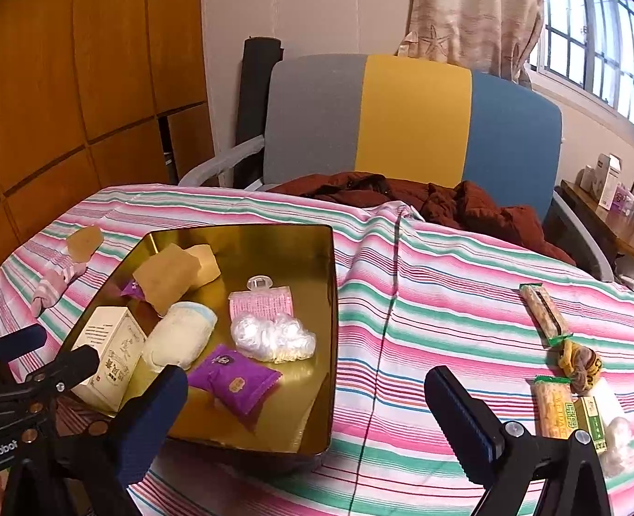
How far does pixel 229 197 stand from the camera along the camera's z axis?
566mm

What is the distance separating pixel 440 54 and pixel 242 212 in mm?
949

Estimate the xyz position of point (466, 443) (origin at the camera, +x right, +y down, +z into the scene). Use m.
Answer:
(0.049, 0.057, 0.066)

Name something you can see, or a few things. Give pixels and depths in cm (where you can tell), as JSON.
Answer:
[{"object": "gold tray", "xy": [329, 290]}, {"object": "cream box", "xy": [110, 357], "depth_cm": 19.9}, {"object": "yellow sponge", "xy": [167, 277], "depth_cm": 27.4}, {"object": "pink striped sock", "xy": [55, 286]}, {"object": "rolled cream sock", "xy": [179, 340], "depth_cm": 22.8}, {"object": "pink roll", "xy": [262, 302], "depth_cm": 28.5}]

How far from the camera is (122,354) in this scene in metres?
0.217

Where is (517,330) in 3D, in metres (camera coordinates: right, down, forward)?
(0.260, 0.087, 0.290)

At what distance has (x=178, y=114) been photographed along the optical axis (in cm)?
115.6

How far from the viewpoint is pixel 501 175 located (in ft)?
2.698

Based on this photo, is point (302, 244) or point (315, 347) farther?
point (302, 244)

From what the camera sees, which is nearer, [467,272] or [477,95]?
[467,272]

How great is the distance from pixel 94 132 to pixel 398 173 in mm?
1138

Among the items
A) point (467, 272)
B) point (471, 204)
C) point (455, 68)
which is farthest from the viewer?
point (455, 68)

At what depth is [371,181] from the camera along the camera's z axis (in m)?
0.726

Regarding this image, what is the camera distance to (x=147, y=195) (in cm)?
60.9

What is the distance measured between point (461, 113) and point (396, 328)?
0.840 meters

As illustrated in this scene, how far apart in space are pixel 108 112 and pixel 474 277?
1270 mm

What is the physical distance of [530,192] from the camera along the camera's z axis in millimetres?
813

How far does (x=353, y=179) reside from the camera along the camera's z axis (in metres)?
0.731
